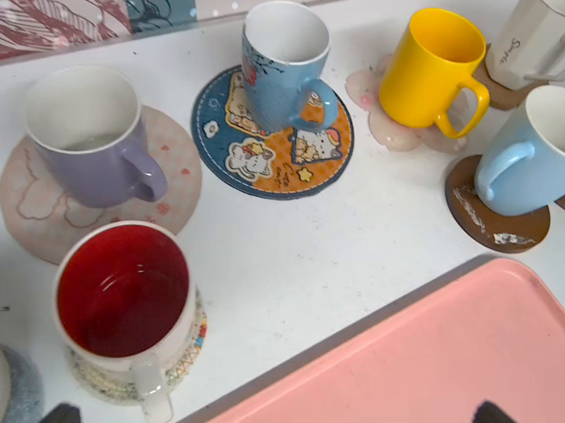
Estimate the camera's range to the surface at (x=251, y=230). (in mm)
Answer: 380
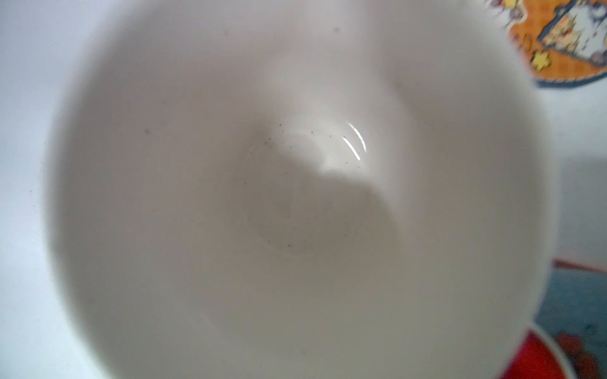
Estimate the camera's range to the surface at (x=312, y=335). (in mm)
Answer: 65
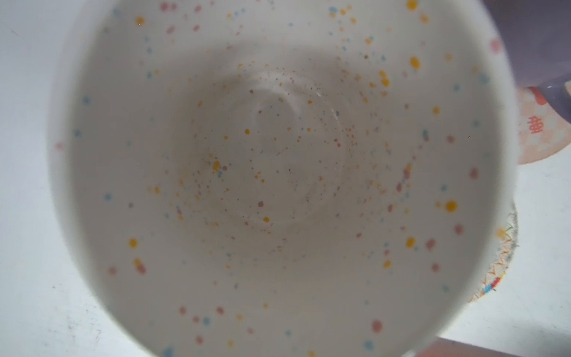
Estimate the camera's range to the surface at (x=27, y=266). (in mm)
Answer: 152
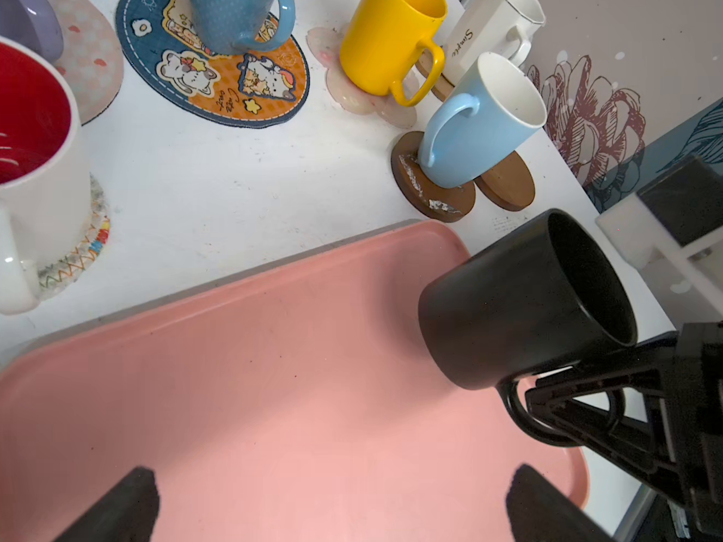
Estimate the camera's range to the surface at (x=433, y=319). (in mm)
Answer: 263
